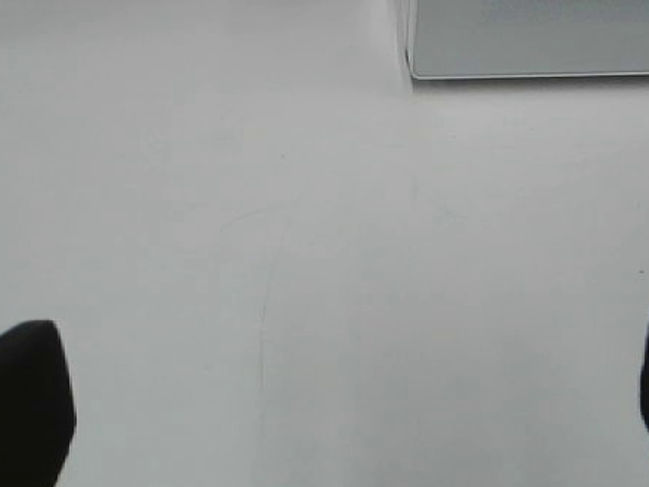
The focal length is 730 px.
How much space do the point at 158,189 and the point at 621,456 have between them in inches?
12.37

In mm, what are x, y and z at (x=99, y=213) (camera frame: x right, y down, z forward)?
(-142, -20, 470)

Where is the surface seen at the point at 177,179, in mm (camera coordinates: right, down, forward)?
(-97, -43, 486)

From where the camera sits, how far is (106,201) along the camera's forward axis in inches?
18.76

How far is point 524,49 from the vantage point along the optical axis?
494 mm

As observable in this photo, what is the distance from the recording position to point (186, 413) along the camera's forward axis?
15.12 inches

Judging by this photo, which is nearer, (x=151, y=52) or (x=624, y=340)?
(x=624, y=340)

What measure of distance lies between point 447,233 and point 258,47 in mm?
231

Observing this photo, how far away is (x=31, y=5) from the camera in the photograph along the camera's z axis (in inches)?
24.25

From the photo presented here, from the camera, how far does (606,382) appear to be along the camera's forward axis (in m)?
0.383

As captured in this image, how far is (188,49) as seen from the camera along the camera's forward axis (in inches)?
22.54

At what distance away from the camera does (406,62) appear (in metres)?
0.543

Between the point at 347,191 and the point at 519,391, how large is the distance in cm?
16.8

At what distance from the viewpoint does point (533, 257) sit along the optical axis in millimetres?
434

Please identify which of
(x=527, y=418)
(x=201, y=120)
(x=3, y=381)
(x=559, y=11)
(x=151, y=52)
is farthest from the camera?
(x=151, y=52)

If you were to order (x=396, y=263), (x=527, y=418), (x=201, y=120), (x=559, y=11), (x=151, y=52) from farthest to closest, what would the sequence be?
1. (x=151, y=52)
2. (x=201, y=120)
3. (x=559, y=11)
4. (x=396, y=263)
5. (x=527, y=418)

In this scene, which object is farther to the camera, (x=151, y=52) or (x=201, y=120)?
(x=151, y=52)

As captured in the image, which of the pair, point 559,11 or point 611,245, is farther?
point 559,11

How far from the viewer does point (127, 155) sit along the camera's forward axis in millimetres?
501

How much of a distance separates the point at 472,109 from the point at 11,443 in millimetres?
453

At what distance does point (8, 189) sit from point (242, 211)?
15.5cm

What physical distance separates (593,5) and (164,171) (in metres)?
0.305

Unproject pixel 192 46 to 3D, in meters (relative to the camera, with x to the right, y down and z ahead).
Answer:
(-0.104, -0.156, 0.574)
